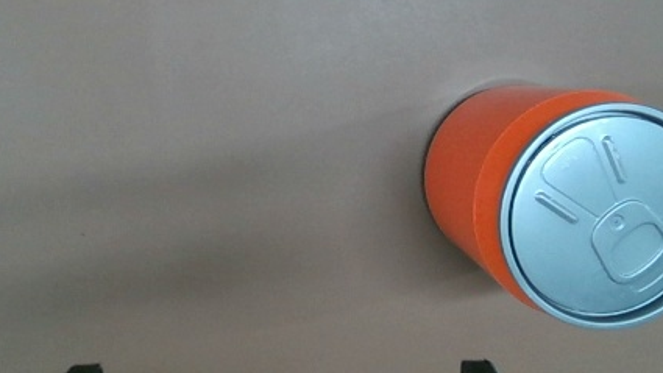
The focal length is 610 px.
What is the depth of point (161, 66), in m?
0.596
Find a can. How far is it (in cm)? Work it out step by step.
Location: (581, 195)
Edge pixels: (523, 302), (622, 93)
Apparent size = sqrt((622 - 523)**2 + (302 - 93)**2) = 231 px
True size ~ 16.7 cm
Distance from the camera = focal length * true size / apparent size = 610 * 16.7 / 231 = 44.1 cm
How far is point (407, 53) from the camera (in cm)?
60.9
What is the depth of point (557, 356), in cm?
66.5
